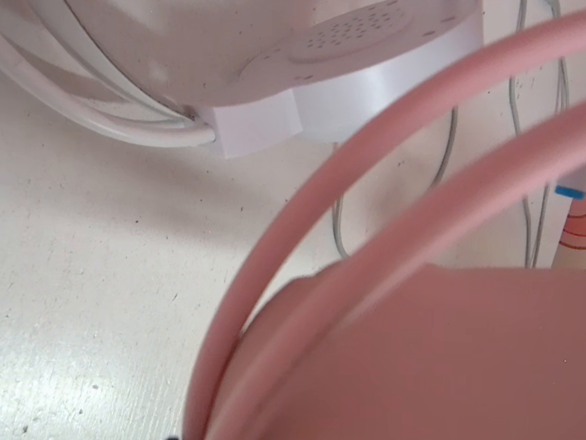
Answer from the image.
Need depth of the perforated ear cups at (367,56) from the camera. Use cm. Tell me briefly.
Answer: Roughly 17.3 cm.
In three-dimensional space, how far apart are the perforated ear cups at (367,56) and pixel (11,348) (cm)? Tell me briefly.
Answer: About 17.7 cm, straight-line.
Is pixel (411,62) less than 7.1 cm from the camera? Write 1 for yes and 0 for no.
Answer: 0
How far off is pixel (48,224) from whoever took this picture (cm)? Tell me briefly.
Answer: It's 16.6 cm away.
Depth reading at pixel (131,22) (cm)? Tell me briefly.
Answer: Roughly 17.6 cm from the viewpoint.
